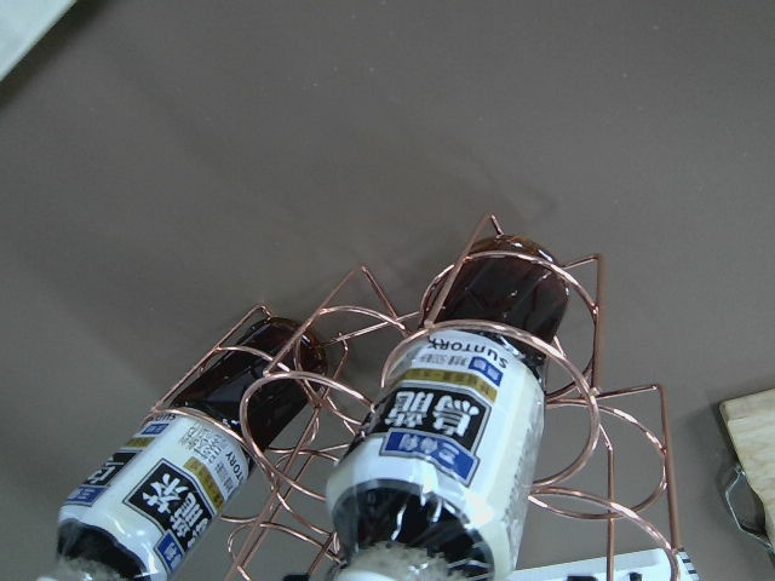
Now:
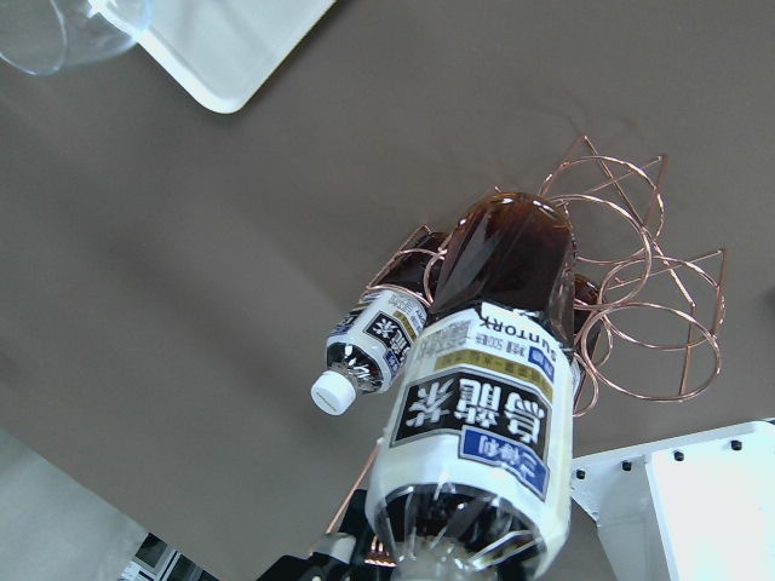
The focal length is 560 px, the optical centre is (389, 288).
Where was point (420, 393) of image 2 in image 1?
moved
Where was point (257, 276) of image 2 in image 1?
[20, 351]
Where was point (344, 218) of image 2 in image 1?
[146, 285]
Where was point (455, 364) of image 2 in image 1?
moved
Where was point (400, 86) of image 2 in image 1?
[227, 108]
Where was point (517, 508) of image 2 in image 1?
moved
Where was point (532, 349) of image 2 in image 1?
moved
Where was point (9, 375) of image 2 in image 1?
out of view
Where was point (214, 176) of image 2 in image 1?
out of view
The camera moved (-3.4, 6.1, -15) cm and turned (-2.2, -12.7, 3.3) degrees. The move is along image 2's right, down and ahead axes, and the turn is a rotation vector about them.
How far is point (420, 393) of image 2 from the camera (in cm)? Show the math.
In image 1: it moved, so can't triangulate
Estimated depth: about 19.3 cm
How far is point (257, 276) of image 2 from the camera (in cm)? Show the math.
In image 1: (20, 351)
Lens distortion: small
Without the rotation = (20, 351) rotated by (2.2, 12.7, -3.3) degrees = (182, 339)
Shift in x = 182 - 257 = -75 px
Pixels from centre = 182 - 389 = -207 px
Depth = (focal length * move right - pixels from centre * move ahead) / shift = (560 * (-3.4) - (-207) * (-15)) / (-75) = (-1904 - 3105) / (-75) = -5009 / (-75) = 66.8 cm
